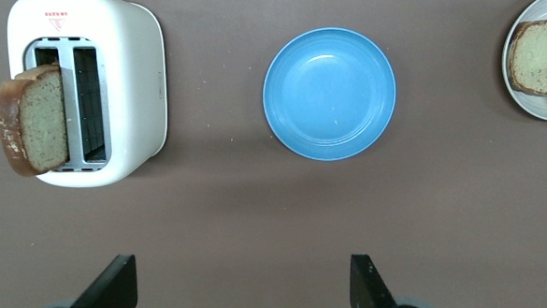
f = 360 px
(1) Starting at the middle of the photo, does the path to the white toaster head away from or towards the left border?
Solution: Towards
(2) Someone facing the camera is told to glance toward the white toaster. With 12 o'clock straight ahead, should they glance nearer 3 o'clock or 9 o'clock?
Solution: 3 o'clock
